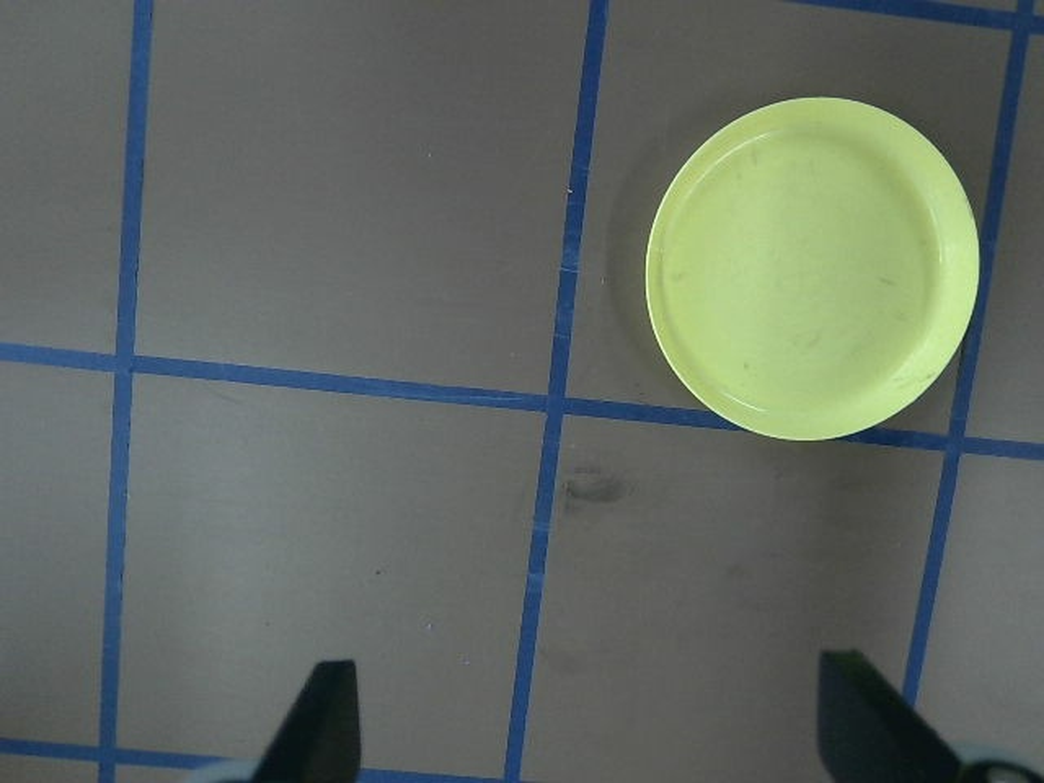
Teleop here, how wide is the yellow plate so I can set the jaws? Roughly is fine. Around 18 centimetres, I'd say.
